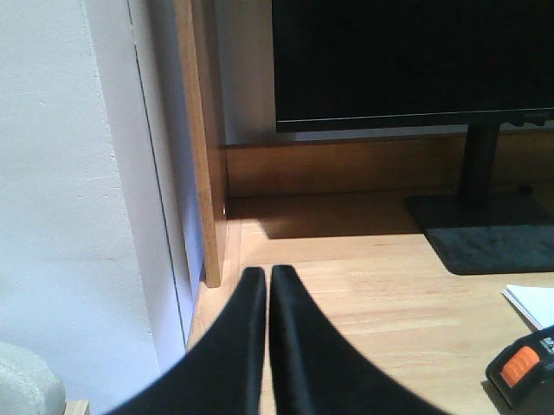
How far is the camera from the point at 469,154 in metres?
0.57

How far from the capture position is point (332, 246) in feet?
1.74

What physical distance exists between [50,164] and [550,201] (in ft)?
2.06

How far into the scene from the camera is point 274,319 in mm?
96

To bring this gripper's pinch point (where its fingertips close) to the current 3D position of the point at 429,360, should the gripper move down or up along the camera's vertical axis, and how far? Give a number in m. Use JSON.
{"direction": "down", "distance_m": 0.111}

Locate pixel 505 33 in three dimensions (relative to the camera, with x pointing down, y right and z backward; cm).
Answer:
(-15.4, 23.3, -42.0)

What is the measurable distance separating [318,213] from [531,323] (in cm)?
28.7

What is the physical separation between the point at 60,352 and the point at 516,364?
423mm

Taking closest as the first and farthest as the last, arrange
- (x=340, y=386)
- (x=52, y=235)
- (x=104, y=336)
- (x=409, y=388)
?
(x=340, y=386) → (x=409, y=388) → (x=52, y=235) → (x=104, y=336)

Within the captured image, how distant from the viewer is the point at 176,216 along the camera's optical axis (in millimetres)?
539

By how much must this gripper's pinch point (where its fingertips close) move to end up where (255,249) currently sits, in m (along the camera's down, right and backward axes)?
(0.043, -0.012, -0.414)

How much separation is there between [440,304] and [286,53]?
0.949ft

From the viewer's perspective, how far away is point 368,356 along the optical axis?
37.0 cm

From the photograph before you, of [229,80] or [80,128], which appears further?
[229,80]

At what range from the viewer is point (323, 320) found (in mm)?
88

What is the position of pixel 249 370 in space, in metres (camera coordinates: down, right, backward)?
(0.029, -0.003, -0.070)

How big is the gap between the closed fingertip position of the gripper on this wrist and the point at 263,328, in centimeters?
3.1

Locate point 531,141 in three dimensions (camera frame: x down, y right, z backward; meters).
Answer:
(-0.074, 0.394, -0.639)

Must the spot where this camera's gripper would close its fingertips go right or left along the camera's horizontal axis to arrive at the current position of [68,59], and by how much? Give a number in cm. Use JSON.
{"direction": "left", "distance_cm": 15.5}

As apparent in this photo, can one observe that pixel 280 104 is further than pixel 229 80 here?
No

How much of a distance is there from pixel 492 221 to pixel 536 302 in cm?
15.6

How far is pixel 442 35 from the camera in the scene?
42.1 centimetres

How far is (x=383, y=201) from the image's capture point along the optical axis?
0.63 metres

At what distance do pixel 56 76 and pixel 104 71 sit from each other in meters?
0.04

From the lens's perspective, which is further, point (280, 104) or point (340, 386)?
point (280, 104)

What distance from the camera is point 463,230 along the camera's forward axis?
0.54 m

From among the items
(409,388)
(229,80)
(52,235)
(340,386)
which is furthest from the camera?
(229,80)
